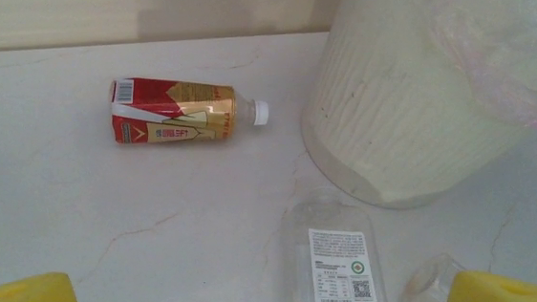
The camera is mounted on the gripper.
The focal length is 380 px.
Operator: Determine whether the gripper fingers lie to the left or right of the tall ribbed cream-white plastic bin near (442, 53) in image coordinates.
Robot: left
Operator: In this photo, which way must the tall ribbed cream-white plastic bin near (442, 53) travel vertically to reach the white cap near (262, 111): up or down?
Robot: down
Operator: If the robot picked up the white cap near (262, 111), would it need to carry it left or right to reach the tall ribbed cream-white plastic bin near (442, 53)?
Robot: right
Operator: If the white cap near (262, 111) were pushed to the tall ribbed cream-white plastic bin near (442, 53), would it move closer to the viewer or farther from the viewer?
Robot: closer
